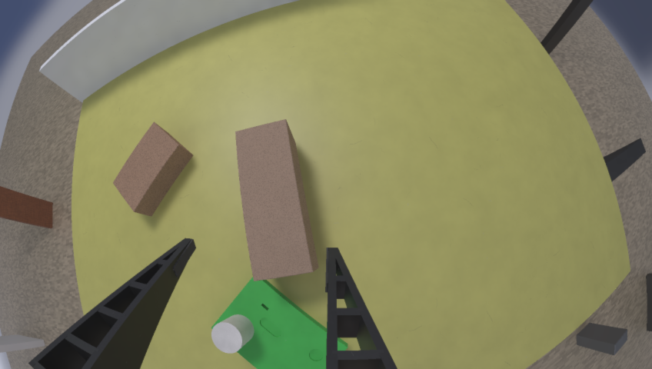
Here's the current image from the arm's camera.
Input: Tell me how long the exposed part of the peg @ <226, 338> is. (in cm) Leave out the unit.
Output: 5.4
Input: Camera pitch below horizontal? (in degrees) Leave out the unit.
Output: 75
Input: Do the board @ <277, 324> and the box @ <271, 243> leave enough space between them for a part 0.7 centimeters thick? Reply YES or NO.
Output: YES
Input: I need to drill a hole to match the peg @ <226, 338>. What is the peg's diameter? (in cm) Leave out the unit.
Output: 4.9
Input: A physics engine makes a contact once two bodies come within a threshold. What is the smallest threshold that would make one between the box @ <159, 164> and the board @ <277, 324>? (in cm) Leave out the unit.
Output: 23.9
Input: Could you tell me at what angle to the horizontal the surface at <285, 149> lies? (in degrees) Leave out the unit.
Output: 1
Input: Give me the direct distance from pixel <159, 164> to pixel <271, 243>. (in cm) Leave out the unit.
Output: 26.5
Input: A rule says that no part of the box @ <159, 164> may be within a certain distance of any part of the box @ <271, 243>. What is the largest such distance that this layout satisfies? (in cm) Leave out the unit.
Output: 12.7
